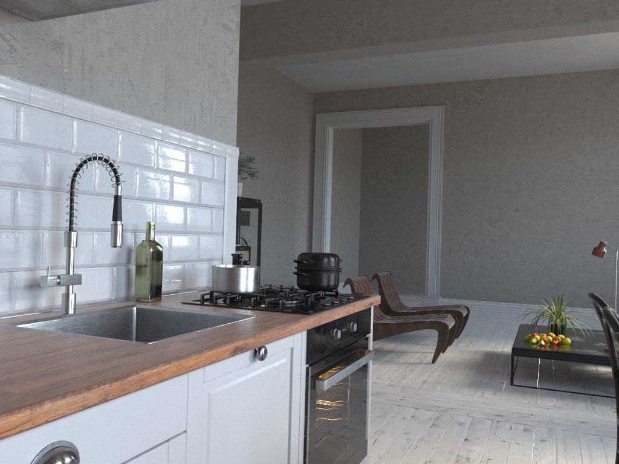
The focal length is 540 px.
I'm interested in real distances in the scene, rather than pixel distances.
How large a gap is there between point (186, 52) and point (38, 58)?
0.74m

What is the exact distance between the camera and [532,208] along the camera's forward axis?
702 cm

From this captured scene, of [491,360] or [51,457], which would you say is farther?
[491,360]

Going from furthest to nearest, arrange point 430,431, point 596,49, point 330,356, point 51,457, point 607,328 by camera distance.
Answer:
1. point 596,49
2. point 430,431
3. point 607,328
4. point 330,356
5. point 51,457

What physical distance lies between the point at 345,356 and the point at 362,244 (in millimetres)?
8414

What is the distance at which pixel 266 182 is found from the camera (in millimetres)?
6957

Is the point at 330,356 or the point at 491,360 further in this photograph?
the point at 491,360

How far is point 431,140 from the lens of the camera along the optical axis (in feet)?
24.6

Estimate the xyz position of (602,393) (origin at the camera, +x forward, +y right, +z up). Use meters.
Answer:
(3.97, 2.00, -1.19)

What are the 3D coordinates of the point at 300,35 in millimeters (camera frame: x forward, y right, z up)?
(4945, -300, 1817)

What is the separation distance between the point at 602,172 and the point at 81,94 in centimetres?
651

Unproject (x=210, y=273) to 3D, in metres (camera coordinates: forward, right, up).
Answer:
(2.39, -0.55, -0.19)

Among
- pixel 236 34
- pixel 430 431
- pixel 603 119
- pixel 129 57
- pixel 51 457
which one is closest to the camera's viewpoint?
pixel 51 457

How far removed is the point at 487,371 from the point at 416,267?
18.0ft

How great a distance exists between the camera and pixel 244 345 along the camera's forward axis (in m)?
1.27

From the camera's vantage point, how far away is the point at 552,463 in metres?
2.69

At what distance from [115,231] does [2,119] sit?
43 centimetres

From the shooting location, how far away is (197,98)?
92.2 inches

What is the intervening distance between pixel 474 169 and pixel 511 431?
15.6ft

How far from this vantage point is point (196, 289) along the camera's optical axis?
2290 millimetres

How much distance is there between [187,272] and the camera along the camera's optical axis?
223 cm

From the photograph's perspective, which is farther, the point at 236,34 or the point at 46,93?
the point at 236,34

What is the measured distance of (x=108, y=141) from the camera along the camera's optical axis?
1.82 meters
